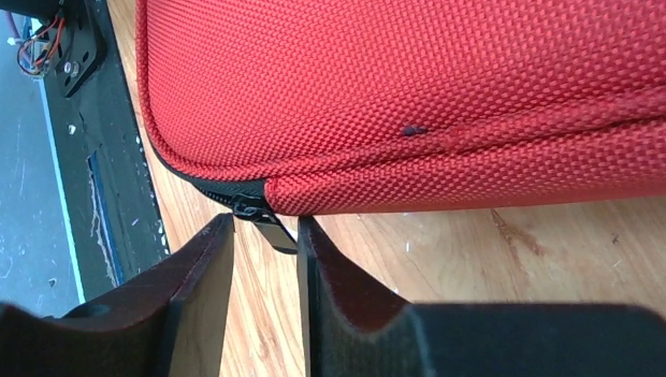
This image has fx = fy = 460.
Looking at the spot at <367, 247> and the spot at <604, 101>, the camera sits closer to the spot at <604, 101>.
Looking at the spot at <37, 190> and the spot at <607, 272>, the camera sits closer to the spot at <607, 272>.
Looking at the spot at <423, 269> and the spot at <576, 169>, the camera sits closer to the spot at <576, 169>.
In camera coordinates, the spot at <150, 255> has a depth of 31.2 centimetres.
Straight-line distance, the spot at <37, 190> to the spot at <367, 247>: 36.7 centimetres.
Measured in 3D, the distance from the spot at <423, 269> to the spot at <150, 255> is 19.9 centimetres.
